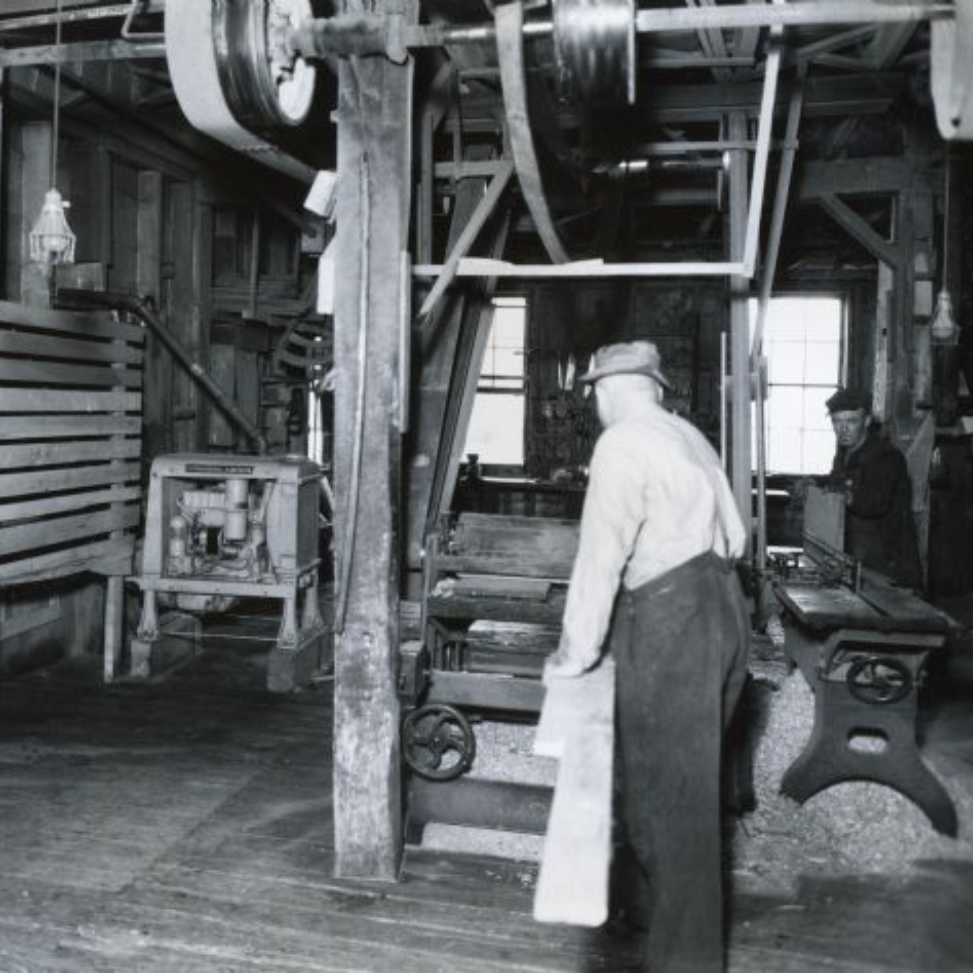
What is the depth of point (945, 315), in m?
6.957
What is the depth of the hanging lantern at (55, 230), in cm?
510.5
